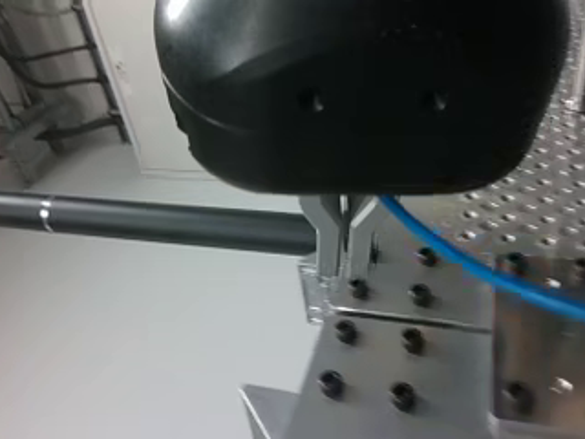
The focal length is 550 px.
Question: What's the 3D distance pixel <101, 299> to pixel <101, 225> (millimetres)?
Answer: around 1019 millimetres

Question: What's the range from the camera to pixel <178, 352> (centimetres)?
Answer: around 119.4 centimetres

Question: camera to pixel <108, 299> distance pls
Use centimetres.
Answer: around 137.0 centimetres

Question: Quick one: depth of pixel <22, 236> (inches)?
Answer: around 65.4 inches

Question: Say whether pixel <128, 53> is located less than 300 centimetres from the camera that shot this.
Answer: yes

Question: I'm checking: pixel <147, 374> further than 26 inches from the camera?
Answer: yes

